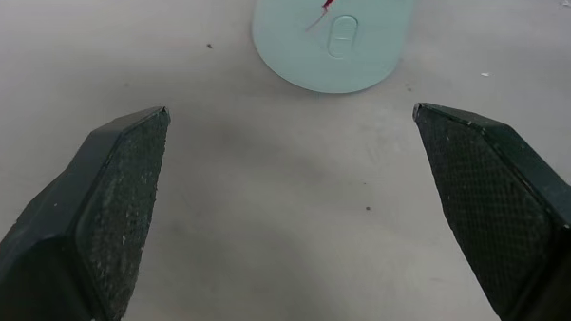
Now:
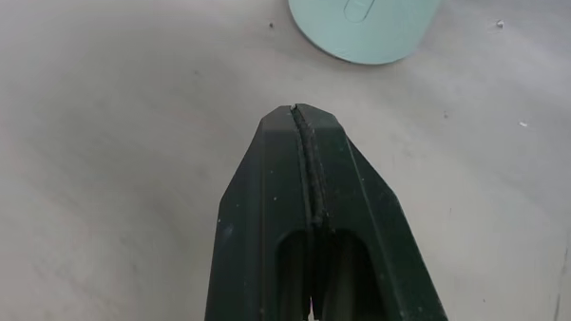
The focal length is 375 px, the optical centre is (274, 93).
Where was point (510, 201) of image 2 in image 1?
hidden
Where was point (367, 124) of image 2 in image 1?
[333, 121]
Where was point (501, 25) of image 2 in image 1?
out of view
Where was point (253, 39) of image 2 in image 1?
[193, 63]
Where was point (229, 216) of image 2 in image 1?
on the gripper
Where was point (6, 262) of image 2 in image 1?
out of view
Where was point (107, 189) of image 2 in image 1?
hidden
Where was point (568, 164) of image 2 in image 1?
[537, 102]
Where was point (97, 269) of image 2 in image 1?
out of view
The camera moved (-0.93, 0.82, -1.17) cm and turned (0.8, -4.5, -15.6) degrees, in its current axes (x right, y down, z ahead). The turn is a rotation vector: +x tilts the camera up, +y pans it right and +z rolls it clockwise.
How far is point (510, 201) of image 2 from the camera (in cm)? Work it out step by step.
Match in image 1: hidden, so can't triangulate
Estimated depth ≈ 16.6 cm
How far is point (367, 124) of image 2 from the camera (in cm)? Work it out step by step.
Match in image 1: (333, 121)
Lens distortion: small
With the camera's turn undone = (333, 121) rotated by (-0.8, 4.5, 15.6) degrees = (353, 146)
Parallax in y = 146 - 124 = 22 px
Pixels from centre = 146 - 93 = 53 px
Depth = (focal length · move down - pixels from centre · move ahead) / parallax = (375 · 0.82 - 53 · (-1.17)) / 22 = (307.5 - (-62.01)) / 22 = 369.51 / 22 = 16.8 cm
